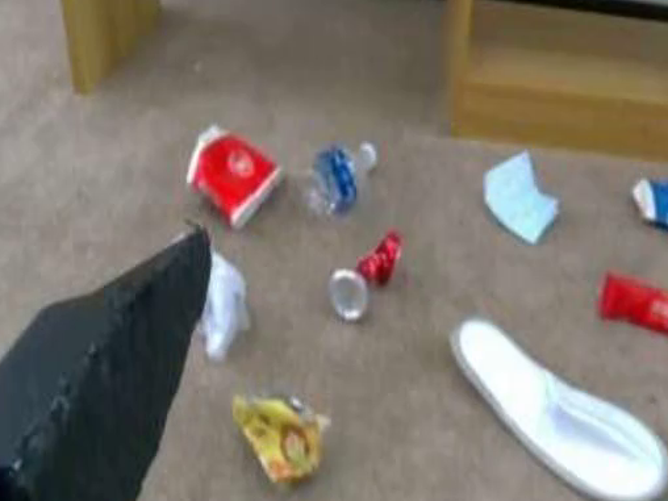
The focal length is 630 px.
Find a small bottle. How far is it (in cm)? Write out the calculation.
Location: (334, 182)
Opposite edges: (312, 163), (362, 188)
Size in pixels = √((362 - 312)² + (188 - 163)²) = 56 px
Actual size ≈ 8.7 cm
Distance from the camera = focal length × actual size / size in pixels = 630 × 8.7 / 56 = 97.9 cm
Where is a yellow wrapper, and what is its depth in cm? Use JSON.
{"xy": [286, 431], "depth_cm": 62.6}
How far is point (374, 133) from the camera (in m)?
1.132
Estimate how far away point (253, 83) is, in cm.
122.2
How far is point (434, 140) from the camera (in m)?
1.140
